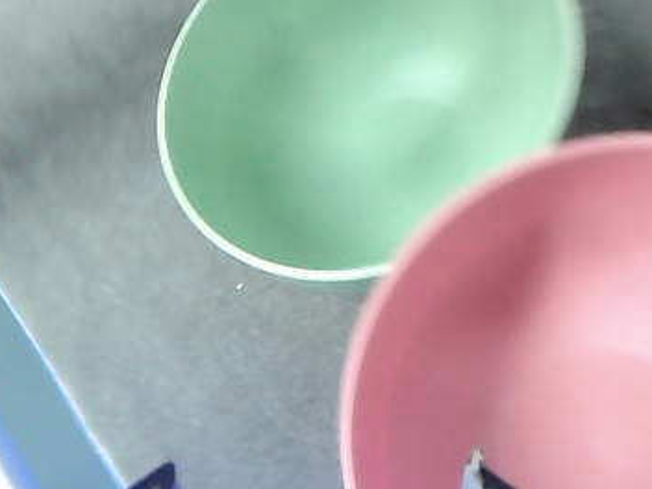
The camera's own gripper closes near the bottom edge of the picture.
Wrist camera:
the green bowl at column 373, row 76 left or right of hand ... right
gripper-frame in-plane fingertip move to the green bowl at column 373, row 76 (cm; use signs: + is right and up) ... 2, 4
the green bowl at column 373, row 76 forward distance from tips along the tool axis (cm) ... 25
